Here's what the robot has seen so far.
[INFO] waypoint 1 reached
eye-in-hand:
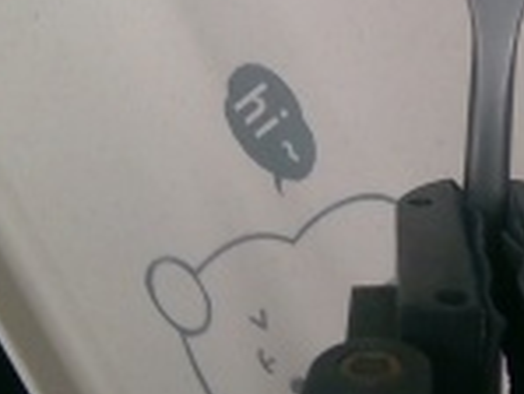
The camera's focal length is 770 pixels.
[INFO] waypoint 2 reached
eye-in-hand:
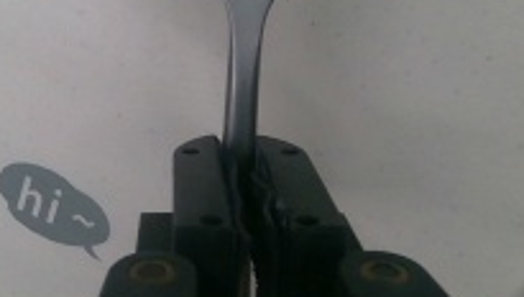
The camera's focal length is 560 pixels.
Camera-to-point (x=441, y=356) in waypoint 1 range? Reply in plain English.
The distance between the lens and point (x=441, y=356) in waypoint 1 is 0.074 meters.
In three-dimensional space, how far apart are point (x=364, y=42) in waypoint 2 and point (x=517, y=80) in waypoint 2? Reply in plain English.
Taking depth into account, point (x=364, y=42) in waypoint 2 and point (x=517, y=80) in waypoint 2 are 0.033 meters apart.
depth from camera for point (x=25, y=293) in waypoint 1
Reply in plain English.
The camera sees point (x=25, y=293) in waypoint 1 at a depth of 0.220 meters.
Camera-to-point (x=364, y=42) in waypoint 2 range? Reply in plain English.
Looking through the camera, point (x=364, y=42) in waypoint 2 is about 0.125 meters away.
